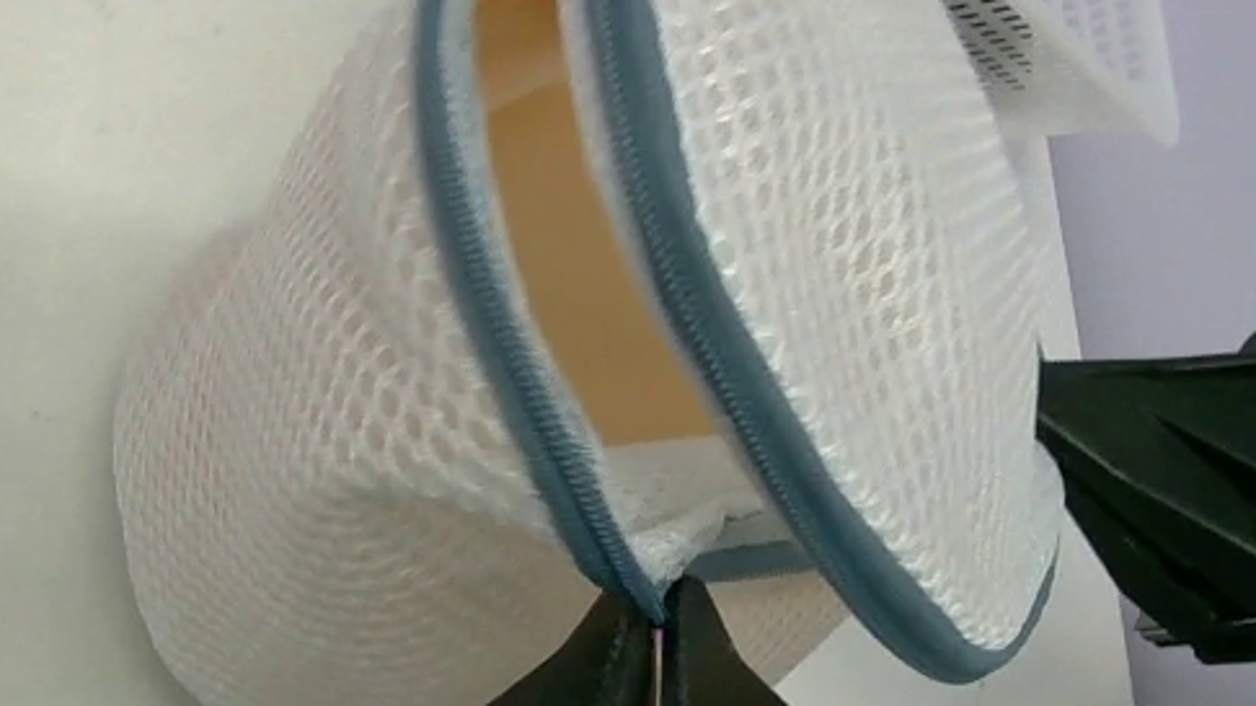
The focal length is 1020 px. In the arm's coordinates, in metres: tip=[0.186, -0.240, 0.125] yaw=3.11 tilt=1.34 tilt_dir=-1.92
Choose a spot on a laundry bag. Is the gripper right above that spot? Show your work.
Laundry bag: at (776, 404)
Where the gripper would land: (661, 589)
Offset right in the image ≈ -0.030 m (as if seen from straight overhead; perspective puts the point's pixel right of the landing spot)
Offset up in the image ≈ 0.011 m
Image right, in the arm's axes = (cos(yaw), sin(yaw)) = (cos(3.11), sin(3.11)) = (-1.000, 0.032)
Image up, in the arm's axes = (-sin(yaw), cos(yaw)) = (-0.032, -1.000)
Move = offset right × image right + offset up × image up = -0.030 × (-1.000, 0.032) + 0.011 × (-0.032, -1.000) = (0.030, -0.012) m
Target = tip + move = (0.186, -0.240) + (0.030, -0.012) = (0.216, -0.252) m
Distance to move = √(0.030² + (-0.012)²) = 0.032 m
Lined up (within 0.02 m)? 0.032 ≥ 0.02, so no
